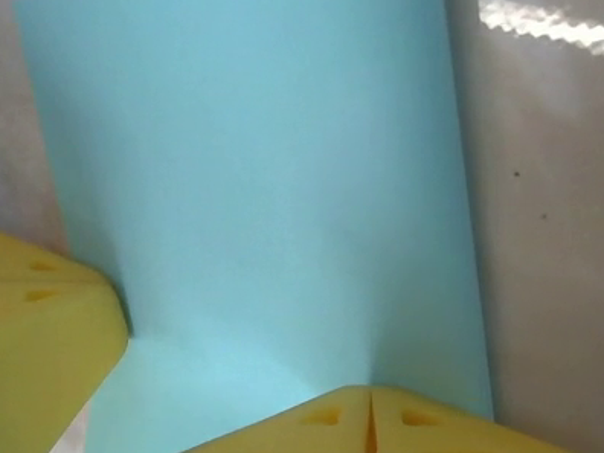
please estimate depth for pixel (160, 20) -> about 91 mm
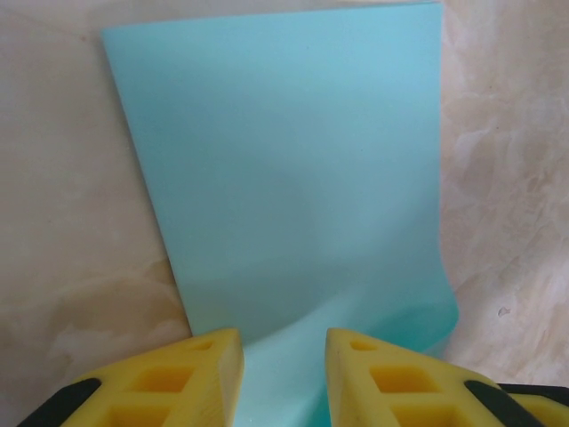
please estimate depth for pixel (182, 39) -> about 67 mm
